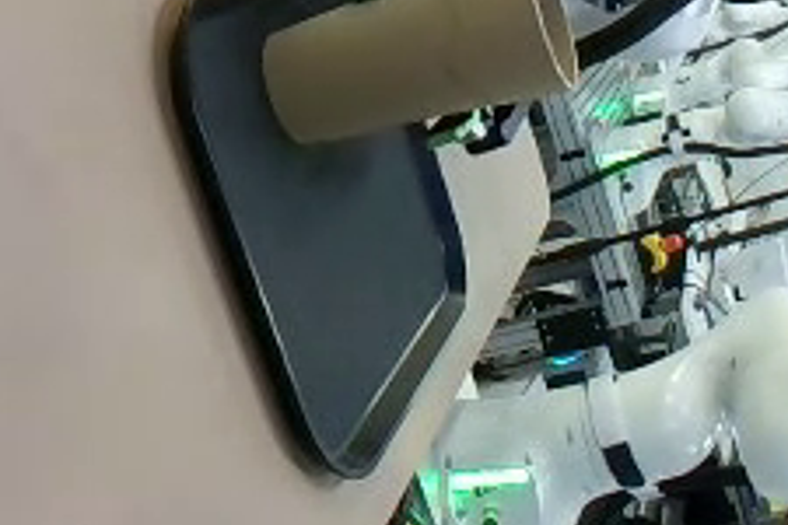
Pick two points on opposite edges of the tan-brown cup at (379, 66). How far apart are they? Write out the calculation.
Real size ≈ 16.6 cm
Endpoints: (274, 102), (560, 7)
Apparent size = √((560 - 274)² + (102 - 7)²) = 301 px
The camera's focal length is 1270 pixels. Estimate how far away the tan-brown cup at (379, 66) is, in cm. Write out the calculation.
Distance from the camera = focal length · real size / apparent size = 1270 · 16.6 / 301 = 70.0 cm
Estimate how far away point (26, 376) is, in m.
0.42
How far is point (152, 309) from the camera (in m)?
0.52
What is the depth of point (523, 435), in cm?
119.3
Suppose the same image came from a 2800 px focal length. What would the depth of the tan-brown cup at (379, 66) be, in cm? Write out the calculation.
Distance from the camera = focal length · real size / apparent size = 2800 · 16.6 / 301 = 154.4 cm
